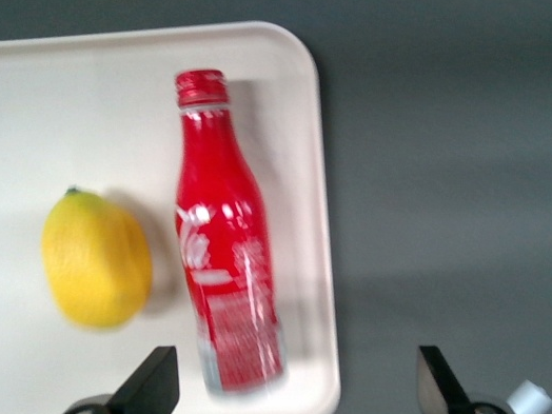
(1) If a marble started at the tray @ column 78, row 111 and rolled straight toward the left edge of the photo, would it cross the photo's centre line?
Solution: no
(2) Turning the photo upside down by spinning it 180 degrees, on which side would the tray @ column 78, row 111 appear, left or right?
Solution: right
